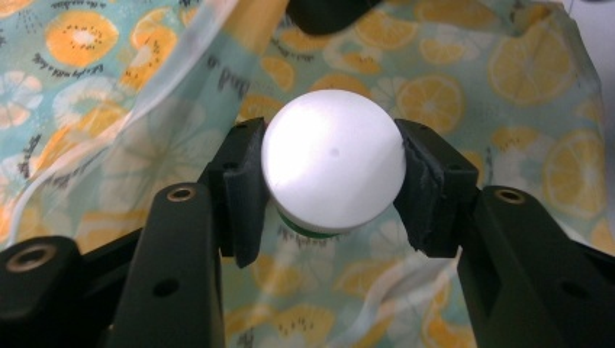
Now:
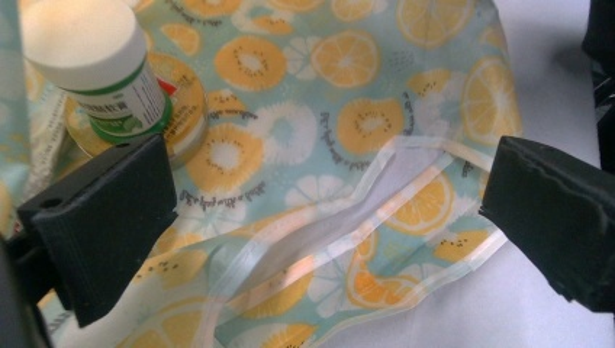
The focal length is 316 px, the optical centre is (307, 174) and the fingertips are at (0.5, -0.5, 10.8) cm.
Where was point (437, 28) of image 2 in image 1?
[530, 88]
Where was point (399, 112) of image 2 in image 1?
[479, 165]
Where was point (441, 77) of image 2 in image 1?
[526, 136]
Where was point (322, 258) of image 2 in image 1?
[402, 304]
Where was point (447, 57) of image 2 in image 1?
[536, 118]
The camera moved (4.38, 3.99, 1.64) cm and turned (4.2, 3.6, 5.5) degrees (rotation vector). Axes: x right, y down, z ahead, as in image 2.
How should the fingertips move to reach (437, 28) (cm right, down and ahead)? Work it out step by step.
In image 1: (530, 88)
Lens distortion: small
With the camera's turn undone = (530, 88) rotated by (-4.2, -3.6, -5.5) degrees = (490, 97)
Parallax in y = 97 - 28 = 69 px
Pixels from centre = 97 - 174 = -77 px
Depth = (focal length * move down - pixels from centre * move ahead) / parallax = (316 * 3.99 - (-77) * 1.64) / 69 = (1260.84 - (-126.28)) / 69 = 1387.12 / 69 = 20.1 cm
Right of the camera = (x - centre x) * depth / focal length = (437 - 307) * 20.1 / 316 = 8.3 cm
Down from the camera = (y - centre y) * depth / focal length = (28 - 174) * 20.1 / 316 = -9.3 cm
From the fingertips = (right, down, depth) - fingertips = (8.3, -9.3, 20.1) - (0.5, -0.5, 10.8) = (7.8, -8.8, 9.3) cm
If I closed now, would that point be between the fingertips? no
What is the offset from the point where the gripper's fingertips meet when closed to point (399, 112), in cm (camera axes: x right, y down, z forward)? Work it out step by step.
In image 1: (479, 165)
Lens distortion: small
With the camera's turn undone = (479, 165) rotated by (-4.2, -3.6, -5.5) degrees = (453, 173)
Parallax in y = 173 - 112 = 61 px
Pixels from centre = 173 - 174 = -1 px
Depth = (focal length * move down - pixels from centre * move ahead) / parallax = (316 * 3.99 - (-1) * 1.64) / 61 = (1260.84 - (-1.64)) / 61 = 1262.48 / 61 = 20.7 cm
Right of the camera = (x - centre x) * depth / focal length = (399 - 307) * 20.7 / 316 = 6.0 cm
Down from the camera = (y - centre y) * depth / focal length = (112 - 174) * 20.7 / 316 = -4.1 cm
From the fingertips = (right, down, depth) - fingertips = (6.0, -4.1, 20.7) - (0.5, -0.5, 10.8) = (5.5, -3.6, 9.9) cm
If I closed now, would that point be between the fingertips? no
